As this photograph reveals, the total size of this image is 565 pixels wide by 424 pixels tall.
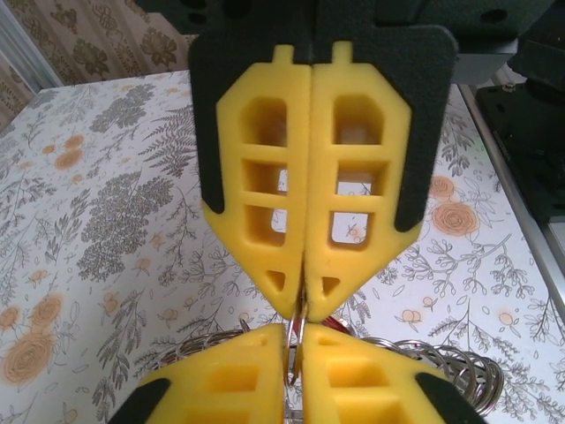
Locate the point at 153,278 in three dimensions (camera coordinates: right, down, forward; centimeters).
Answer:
(-12.7, 6.4, 32.9)

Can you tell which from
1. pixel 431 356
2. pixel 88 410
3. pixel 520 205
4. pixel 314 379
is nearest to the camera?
pixel 314 379

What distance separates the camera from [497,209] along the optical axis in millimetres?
314

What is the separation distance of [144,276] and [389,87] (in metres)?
0.323

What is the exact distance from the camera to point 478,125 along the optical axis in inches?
15.29

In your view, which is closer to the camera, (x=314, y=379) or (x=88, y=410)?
(x=314, y=379)

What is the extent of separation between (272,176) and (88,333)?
0.300 metres

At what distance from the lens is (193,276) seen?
12.73 inches

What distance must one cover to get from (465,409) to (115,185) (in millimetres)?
450

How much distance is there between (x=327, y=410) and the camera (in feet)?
0.185

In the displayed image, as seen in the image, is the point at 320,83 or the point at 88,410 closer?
the point at 320,83

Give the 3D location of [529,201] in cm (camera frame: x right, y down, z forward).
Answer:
(22.1, -1.0, 30.9)

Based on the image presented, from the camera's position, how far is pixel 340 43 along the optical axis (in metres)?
0.064

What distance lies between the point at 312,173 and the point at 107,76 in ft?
2.462

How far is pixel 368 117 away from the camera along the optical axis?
0.074 m

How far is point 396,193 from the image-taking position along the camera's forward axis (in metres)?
0.072

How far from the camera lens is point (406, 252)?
0.992 ft
